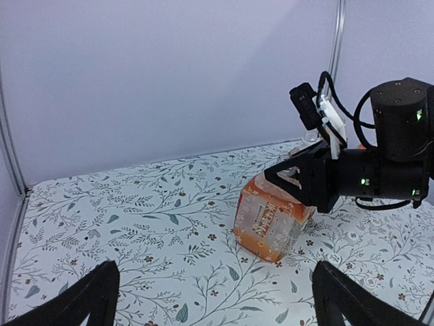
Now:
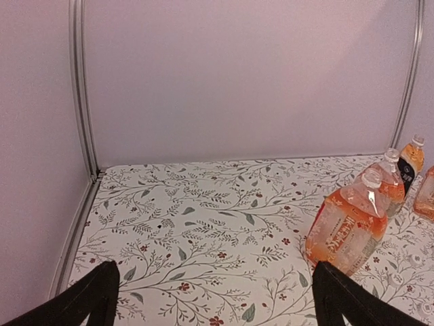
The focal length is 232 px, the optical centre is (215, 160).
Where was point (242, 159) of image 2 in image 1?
[164, 159]
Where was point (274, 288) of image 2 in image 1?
[205, 286]
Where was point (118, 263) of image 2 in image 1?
[51, 280]
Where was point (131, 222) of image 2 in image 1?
[60, 237]
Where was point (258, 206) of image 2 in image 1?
[182, 205]
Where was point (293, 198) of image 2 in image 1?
[218, 193]
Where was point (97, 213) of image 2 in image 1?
[27, 233]
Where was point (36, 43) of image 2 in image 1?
out of view
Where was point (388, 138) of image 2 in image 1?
hidden
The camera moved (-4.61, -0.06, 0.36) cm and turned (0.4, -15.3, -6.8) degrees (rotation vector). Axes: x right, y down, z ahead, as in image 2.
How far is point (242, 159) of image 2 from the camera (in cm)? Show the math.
Same point in image 1: (164, 159)
Lens distortion: small
Without the rotation = (164, 159) rotated by (-0.4, 15.3, 6.8) degrees = (227, 158)
Shift in x = 227 - 242 = -15 px
Pixels from centre = 227 - 215 = 12 px
Depth = (focal length * move right - pixels from centre * move ahead) / shift = (232 * (-4.61) - 12 * 0.36) / (-15) = (-1069.52 - 4.32) / (-15) = -1073.84 / (-15) = 71.6 cm
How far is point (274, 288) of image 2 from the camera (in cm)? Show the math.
Same point in image 1: (205, 286)
Lens distortion: too large to triangulate
Depth by eye: about 31.9 cm
